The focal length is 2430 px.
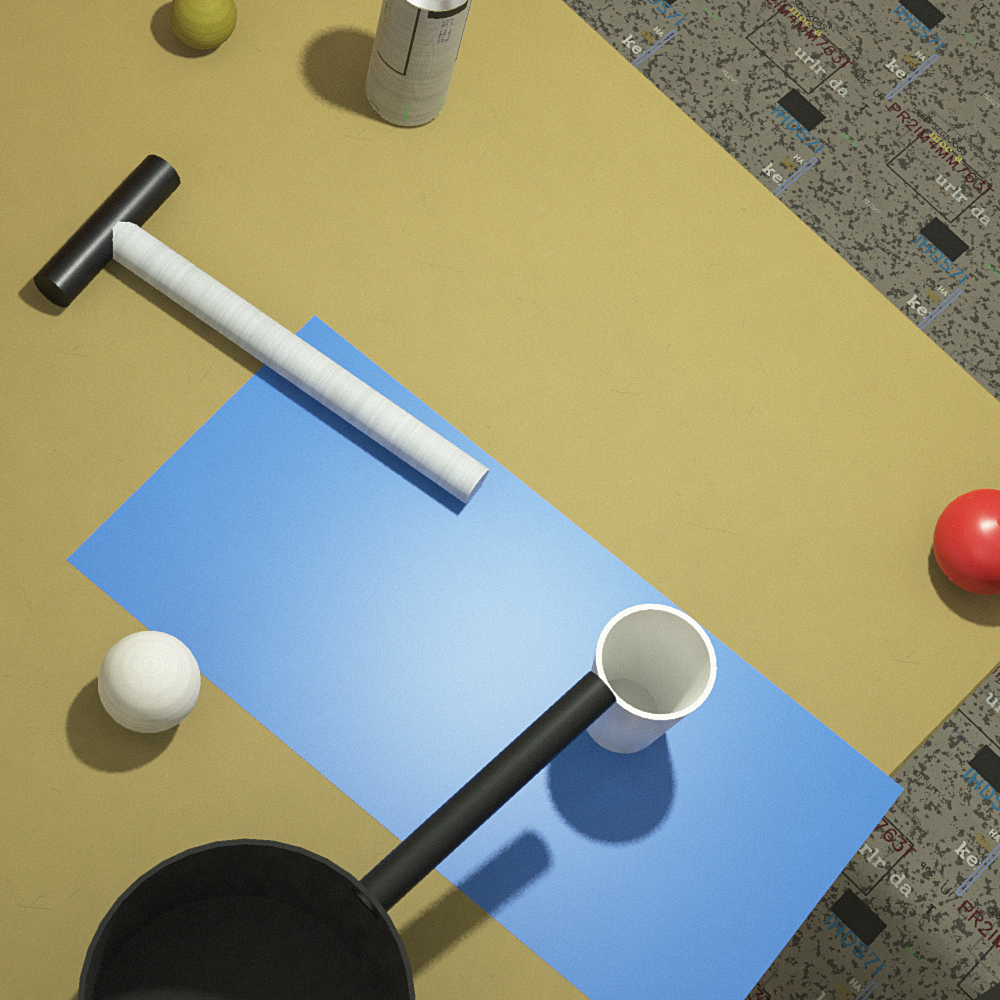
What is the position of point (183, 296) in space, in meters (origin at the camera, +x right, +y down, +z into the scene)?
(-0.191, -0.123, 1.467)

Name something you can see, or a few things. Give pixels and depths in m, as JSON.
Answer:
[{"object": "cup", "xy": [650, 674], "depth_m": 1.416}]

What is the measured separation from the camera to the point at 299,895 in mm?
1320

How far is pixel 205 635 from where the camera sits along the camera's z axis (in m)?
1.40

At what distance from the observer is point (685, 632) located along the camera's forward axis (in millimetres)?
1366

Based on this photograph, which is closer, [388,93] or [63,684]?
[63,684]

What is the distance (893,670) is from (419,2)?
49.0 centimetres

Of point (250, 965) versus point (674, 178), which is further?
point (674, 178)

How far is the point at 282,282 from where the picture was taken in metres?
1.50

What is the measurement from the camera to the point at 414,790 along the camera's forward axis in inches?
54.50

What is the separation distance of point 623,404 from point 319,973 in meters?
0.41

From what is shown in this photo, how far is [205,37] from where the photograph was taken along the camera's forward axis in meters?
1.54

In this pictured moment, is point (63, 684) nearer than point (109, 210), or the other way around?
point (63, 684)

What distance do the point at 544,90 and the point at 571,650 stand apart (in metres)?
0.39

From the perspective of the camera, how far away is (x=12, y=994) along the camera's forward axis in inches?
51.20

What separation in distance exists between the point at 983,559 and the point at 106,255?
0.56 metres

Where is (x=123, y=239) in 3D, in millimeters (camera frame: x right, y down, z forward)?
(-227, -157, 1471)

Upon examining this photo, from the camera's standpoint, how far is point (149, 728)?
1341 millimetres
